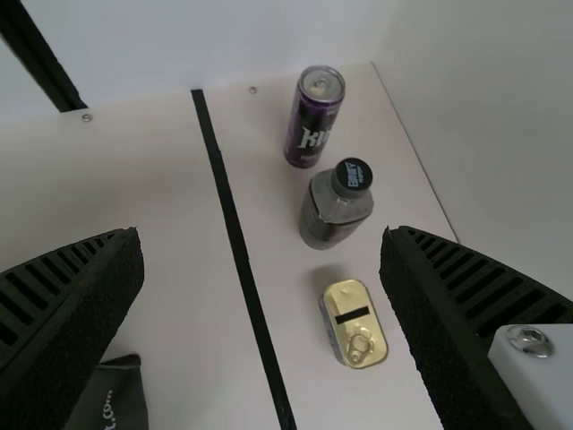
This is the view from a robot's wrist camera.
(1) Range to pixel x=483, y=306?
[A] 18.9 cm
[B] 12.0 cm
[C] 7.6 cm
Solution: C
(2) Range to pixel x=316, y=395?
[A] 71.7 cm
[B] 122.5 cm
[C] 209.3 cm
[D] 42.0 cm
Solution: D
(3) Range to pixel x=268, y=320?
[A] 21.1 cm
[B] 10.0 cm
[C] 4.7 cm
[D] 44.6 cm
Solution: D
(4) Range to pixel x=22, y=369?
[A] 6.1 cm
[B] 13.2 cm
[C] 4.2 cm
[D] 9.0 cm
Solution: A
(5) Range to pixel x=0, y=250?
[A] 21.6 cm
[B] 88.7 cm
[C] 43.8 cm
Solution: C
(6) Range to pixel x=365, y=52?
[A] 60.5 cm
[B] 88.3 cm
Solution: A
